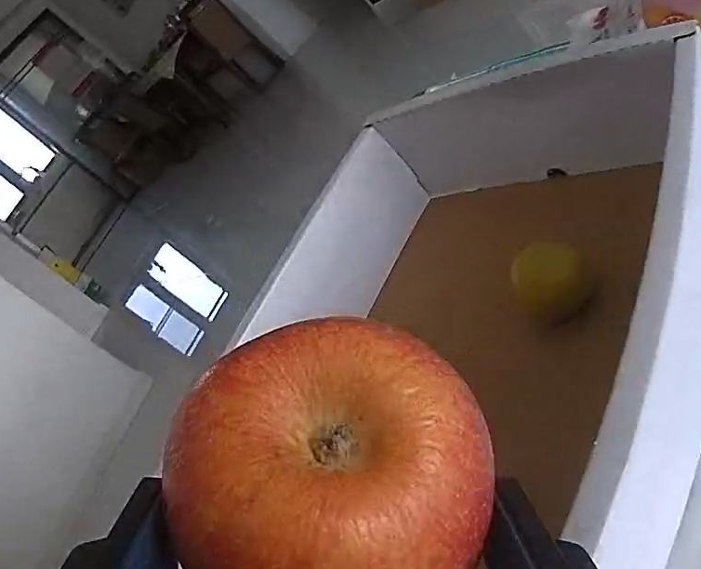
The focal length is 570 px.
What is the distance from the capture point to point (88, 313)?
10.389 feet

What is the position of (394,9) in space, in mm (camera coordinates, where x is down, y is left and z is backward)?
(-1655, -275, -3158)

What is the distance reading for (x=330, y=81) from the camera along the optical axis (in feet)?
10.316

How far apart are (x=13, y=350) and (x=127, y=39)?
13.140 ft

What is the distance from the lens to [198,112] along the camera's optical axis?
13.877ft

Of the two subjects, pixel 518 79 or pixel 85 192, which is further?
pixel 85 192

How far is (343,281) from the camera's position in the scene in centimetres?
47.5

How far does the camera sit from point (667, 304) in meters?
0.194

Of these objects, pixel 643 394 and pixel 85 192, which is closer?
pixel 643 394

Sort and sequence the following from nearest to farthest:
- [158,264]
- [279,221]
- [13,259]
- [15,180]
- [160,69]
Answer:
[279,221], [13,259], [158,264], [160,69], [15,180]

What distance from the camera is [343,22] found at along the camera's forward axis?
384.7cm

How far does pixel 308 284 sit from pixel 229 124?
4091 millimetres

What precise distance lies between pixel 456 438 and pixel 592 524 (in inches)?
4.29

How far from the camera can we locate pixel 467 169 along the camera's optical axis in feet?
1.595

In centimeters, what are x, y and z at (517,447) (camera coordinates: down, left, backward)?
(9.2, -9.7, -31.1)

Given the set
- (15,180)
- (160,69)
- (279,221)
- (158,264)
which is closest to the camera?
(279,221)

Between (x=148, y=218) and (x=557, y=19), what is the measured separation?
3.298 metres

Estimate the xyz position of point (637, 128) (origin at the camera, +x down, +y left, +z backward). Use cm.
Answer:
(-11.2, -20.0, -35.5)

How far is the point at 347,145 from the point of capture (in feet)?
7.901

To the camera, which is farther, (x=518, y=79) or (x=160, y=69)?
(x=160, y=69)

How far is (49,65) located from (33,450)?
435.9 centimetres

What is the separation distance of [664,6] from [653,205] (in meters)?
0.220

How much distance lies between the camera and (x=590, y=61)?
0.333m
